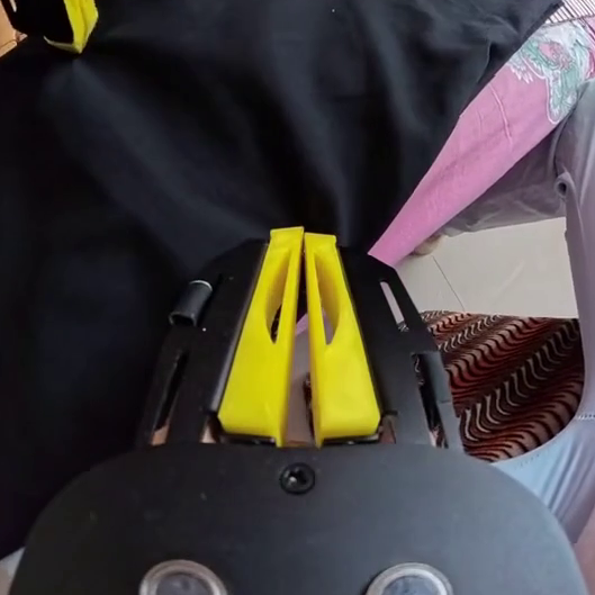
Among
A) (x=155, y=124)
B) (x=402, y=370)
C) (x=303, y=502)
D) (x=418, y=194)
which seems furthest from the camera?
(x=418, y=194)

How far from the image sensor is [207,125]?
153mm

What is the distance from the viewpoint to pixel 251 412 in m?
0.069

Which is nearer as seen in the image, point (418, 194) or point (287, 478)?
point (287, 478)

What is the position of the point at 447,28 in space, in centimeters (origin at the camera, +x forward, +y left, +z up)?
(17.1, -12.0, 20.5)

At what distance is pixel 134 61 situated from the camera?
0.138 m

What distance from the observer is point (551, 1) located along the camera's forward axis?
17.5cm

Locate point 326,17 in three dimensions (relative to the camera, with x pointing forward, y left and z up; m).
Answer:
(0.160, -0.019, 0.189)

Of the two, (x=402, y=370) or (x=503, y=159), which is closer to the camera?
(x=402, y=370)

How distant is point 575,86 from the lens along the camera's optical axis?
0.241 m

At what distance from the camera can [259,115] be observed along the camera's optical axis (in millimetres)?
153

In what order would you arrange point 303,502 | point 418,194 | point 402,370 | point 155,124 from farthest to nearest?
point 418,194, point 155,124, point 402,370, point 303,502

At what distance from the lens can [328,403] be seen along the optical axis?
0.071m

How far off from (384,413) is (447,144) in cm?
19.6

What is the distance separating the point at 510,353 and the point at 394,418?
387 millimetres

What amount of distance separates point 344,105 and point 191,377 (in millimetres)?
171

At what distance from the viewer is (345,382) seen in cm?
7.5

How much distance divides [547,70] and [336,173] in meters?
0.306

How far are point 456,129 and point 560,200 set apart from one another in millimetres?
324

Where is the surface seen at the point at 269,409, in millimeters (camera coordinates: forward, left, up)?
(70, 6, -25)

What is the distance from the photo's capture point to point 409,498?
0.050m

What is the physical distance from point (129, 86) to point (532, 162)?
1.645 feet

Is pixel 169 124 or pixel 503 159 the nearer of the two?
pixel 169 124
